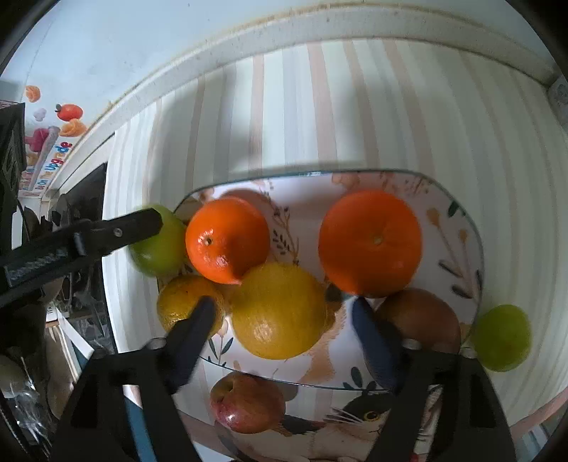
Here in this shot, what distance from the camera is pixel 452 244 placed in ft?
0.397

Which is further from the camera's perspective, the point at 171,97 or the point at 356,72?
the point at 171,97

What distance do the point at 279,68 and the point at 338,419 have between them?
1.208 feet

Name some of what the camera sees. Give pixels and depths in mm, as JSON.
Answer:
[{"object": "patterned plate", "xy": [458, 227], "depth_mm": 114}, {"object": "large yellow citrus", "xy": [280, 311], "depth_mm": 110}, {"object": "red apple", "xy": [246, 401], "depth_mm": 138}, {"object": "brown fruit", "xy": [422, 316], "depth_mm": 94}, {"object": "striped tablecloth", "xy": [355, 106], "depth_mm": 157}]

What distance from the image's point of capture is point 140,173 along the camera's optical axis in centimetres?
24.6

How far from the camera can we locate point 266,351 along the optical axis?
0.117 meters

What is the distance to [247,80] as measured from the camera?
190mm

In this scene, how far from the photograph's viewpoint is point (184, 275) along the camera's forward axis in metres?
0.166

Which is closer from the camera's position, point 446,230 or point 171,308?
point 446,230

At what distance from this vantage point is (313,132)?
0.170 meters

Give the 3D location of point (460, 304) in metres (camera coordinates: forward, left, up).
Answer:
(0.115, -0.129, -0.045)

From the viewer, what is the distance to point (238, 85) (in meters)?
0.194

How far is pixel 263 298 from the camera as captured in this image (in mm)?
113

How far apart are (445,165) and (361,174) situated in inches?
3.27

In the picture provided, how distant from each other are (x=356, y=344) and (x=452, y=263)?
9.6 cm

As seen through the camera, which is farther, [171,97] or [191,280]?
[171,97]

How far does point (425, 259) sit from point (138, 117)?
16.35 inches

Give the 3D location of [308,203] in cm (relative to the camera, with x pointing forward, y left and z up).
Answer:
(15.9, -1.9, 2.8)
